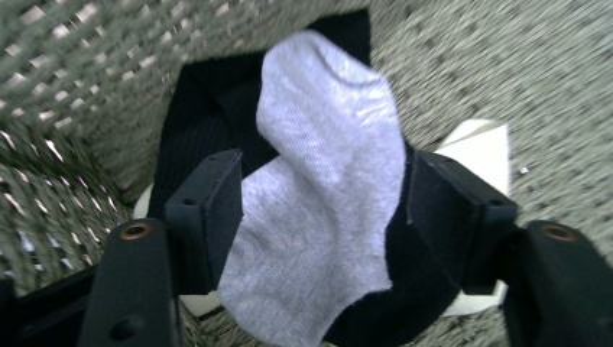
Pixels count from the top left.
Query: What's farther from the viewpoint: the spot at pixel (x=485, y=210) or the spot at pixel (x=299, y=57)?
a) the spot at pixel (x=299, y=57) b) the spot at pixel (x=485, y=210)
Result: a
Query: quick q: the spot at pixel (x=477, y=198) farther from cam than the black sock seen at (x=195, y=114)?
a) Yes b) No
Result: b
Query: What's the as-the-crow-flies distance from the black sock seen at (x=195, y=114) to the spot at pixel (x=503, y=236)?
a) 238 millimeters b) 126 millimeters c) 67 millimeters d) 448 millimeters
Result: b
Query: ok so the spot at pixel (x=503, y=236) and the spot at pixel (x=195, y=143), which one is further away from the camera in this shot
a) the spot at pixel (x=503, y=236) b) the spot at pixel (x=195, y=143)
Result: b
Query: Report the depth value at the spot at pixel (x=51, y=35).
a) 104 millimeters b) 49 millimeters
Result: a
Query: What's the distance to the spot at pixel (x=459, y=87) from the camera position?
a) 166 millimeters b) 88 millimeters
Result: a
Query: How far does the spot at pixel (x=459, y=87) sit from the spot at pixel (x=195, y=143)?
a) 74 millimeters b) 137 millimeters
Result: b
